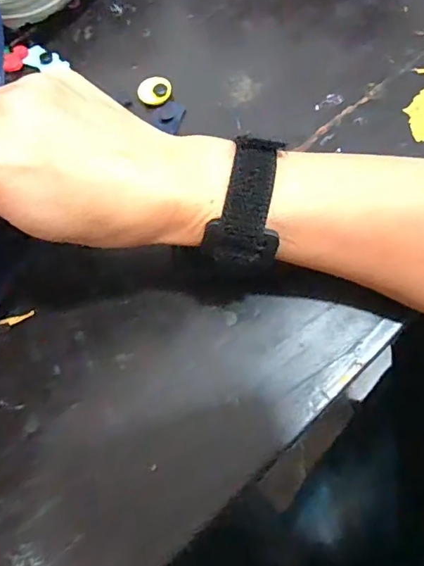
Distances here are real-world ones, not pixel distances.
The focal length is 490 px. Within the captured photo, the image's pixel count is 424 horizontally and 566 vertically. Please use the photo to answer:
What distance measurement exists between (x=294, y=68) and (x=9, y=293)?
0.25 meters

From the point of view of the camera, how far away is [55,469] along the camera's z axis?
0.980 ft

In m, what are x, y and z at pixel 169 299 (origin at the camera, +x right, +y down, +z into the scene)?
(-0.026, 0.008, 0.317)

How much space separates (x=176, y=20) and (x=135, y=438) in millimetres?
322

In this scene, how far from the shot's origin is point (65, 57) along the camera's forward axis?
390 millimetres

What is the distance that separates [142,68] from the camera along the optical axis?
1.234ft

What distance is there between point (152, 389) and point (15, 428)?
0.255ft

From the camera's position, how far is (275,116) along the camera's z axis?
0.34 metres

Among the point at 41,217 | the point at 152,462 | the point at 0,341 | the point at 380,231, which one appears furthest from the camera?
the point at 0,341

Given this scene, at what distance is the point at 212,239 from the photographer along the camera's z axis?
23.2 centimetres

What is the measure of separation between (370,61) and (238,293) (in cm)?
20.9

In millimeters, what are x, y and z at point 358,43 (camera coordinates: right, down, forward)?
(117, -190, 355)

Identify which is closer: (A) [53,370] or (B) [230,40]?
(A) [53,370]

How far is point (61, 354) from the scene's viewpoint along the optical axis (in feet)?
1.03

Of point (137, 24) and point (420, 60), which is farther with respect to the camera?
point (137, 24)

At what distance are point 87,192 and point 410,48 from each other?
28.9 cm

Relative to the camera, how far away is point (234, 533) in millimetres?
555

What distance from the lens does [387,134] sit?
1.080ft

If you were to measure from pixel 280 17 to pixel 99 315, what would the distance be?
272 millimetres

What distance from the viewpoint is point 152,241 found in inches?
9.30

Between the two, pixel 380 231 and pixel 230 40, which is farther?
pixel 230 40

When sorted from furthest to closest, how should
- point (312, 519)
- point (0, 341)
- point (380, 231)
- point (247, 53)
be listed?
point (312, 519)
point (247, 53)
point (0, 341)
point (380, 231)

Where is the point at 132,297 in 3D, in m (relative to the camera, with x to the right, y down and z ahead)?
(-0.049, 0.007, 0.320)
